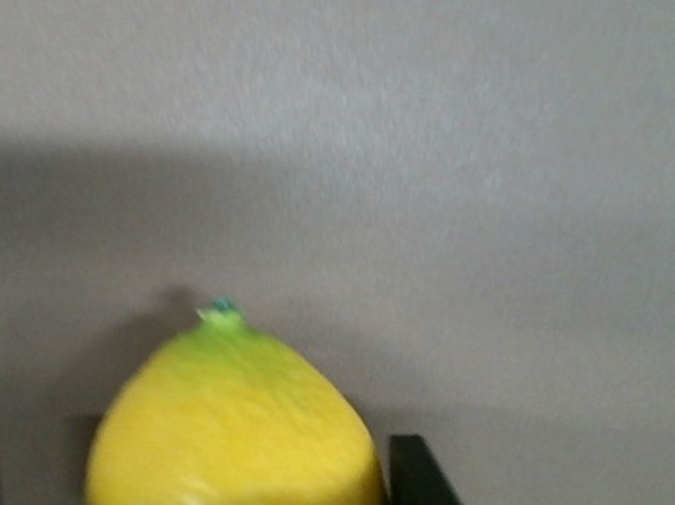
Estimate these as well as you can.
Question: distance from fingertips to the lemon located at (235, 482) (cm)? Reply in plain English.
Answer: The lemon located at (235, 482) sits 4.8 centimetres from the gripper's fingertips.

